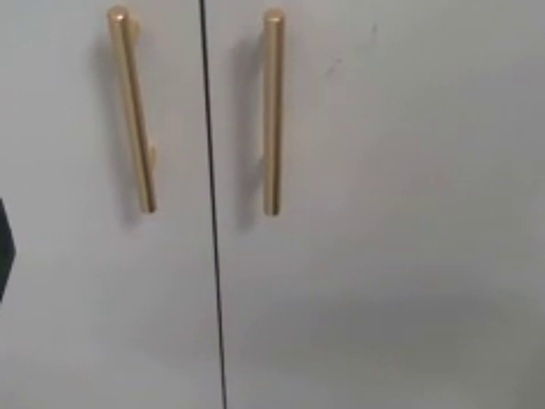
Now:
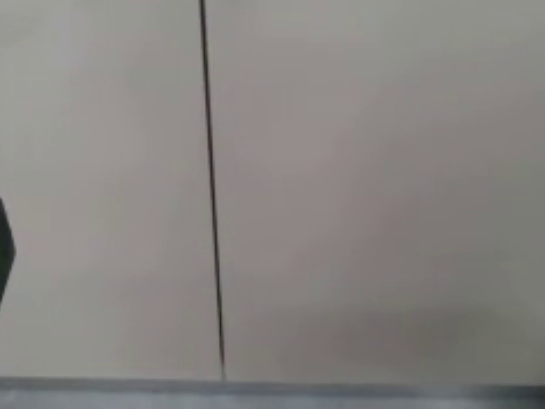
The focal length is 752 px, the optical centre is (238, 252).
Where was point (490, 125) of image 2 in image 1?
[437, 312]
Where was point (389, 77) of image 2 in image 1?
[358, 284]
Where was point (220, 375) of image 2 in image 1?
out of view
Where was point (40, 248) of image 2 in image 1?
[84, 381]
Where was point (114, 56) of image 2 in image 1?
[150, 269]
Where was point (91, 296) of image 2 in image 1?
out of view
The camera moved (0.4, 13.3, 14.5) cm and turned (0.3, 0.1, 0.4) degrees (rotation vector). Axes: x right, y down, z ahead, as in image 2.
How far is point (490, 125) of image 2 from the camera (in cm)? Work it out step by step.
In image 1: (437, 312)
Lens distortion: small
Corrected for the turn = (437, 312) rotated by (-0.3, -0.1, -0.4) degrees = (436, 315)
Shift in y = 315 - 125 = 190 px
Pixels from centre = 315 - 252 = 63 px
Depth = (focal length * move down - pixels from centre * move ahead) / shift = (752 * 13.3 - 63 * 14.5) / 190 = (10001.6 - 913.5) / 190 = 9088.1 / 190 = 47.8 cm
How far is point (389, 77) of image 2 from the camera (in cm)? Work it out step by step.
In image 1: (358, 284)
Lens distortion: small
Corrected for the turn = (358, 284) rotated by (-0.3, -0.1, -0.4) degrees = (357, 287)
Shift in y = 287 - 77 = 210 px
Pixels from centre = 287 - 252 = 35 px
Depth = (focal length * move down - pixels from centre * move ahead) / shift = (752 * 13.3 - 35 * 14.5) / 210 = (10001.6 - 507.5) / 210 = 9494.1 / 210 = 45.2 cm
